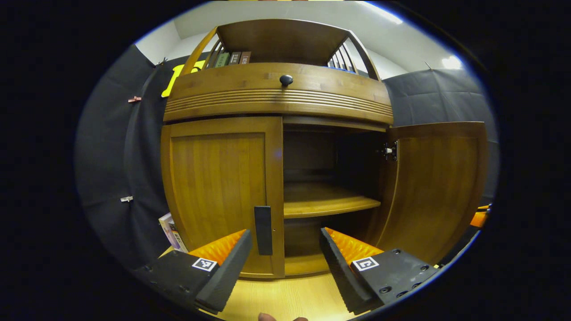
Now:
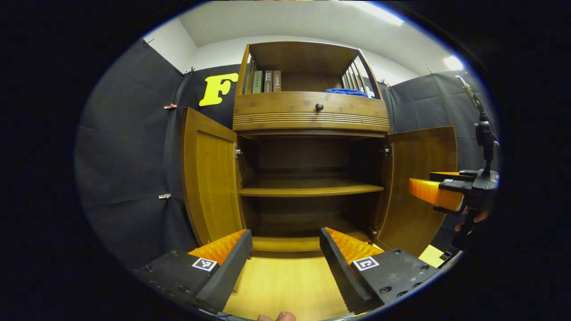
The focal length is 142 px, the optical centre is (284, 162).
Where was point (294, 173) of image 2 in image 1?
hidden
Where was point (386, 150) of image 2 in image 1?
[388, 150]
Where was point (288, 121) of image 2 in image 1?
[235, 104]
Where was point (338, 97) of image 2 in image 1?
[318, 71]
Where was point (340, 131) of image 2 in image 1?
[320, 119]
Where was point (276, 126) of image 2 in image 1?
[217, 111]
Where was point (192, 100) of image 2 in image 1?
[155, 92]
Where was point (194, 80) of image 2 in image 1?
[162, 70]
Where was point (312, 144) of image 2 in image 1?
[285, 140]
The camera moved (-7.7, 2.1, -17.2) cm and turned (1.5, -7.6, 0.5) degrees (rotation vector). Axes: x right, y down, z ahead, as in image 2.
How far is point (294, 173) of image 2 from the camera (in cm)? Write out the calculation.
In image 1: hidden, so can't triangulate
Estimated depth ≈ 83.0 cm
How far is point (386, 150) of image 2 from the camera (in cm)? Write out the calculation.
In image 1: (388, 150)
Lens distortion: too large to triangulate
Estimated depth ≈ 41.4 cm
